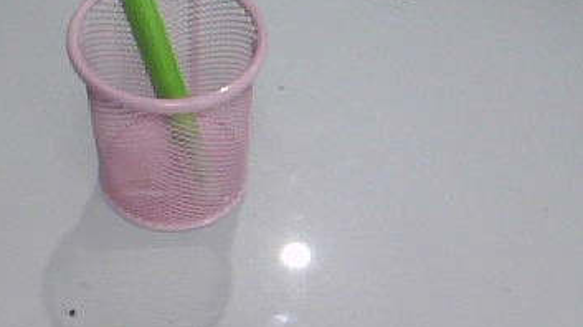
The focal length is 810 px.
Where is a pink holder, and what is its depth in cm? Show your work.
Location: (170, 152)
Opposite edges: (90, 101), (250, 101)
Apparent size = 250 - 90 = 160 px
True size ≈ 7.1 cm
Depth = focal length × true size / apparent size = 810 × 7.1 / 160 = 35.9 cm
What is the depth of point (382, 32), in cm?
51.7
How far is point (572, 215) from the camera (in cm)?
44.1
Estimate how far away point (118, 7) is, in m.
0.386
